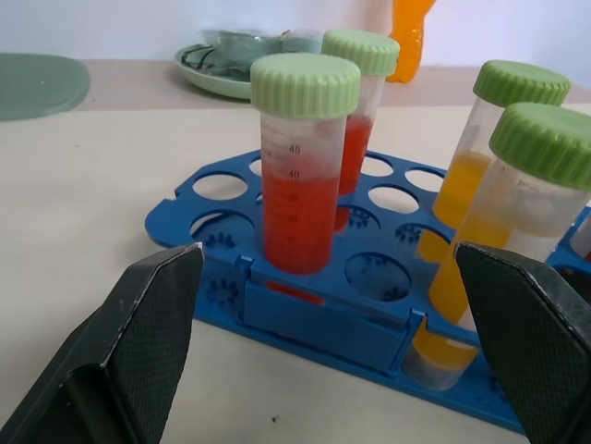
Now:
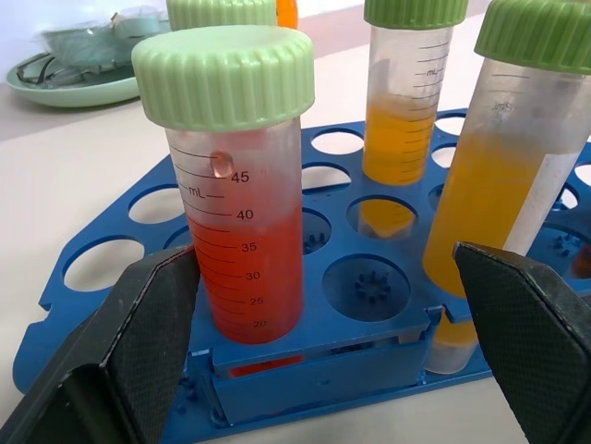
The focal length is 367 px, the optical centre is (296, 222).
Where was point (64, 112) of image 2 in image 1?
[214, 97]
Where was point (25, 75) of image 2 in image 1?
[187, 59]
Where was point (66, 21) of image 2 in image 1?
[229, 23]
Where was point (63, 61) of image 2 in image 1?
[226, 56]
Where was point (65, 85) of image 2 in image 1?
[216, 75]
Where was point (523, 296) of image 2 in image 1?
on the gripper
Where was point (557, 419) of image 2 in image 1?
on the gripper
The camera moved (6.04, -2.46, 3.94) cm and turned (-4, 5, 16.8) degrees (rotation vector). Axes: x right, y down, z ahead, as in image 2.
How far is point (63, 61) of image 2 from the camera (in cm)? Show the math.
In image 1: (226, 56)
Lens distortion: small
Without the rotation = (226, 56) rotated by (4, -5, -16.8) degrees = (138, 54)
Disparity in x = 138 - 63 = 75 px
Pixels from centre = 138 - 296 = -158 px
Depth = (focal length * move right - pixels from centre * move ahead) / disparity = (367 * 6.04 - (-158) * 3.94) / 75 = (2216.68 - (-622.52)) / 75 = 2839.2 / 75 = 37.9 cm
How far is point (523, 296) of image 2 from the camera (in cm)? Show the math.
In image 1: it moves with the camera, so can't triangulate
Depth: about 7.0 cm
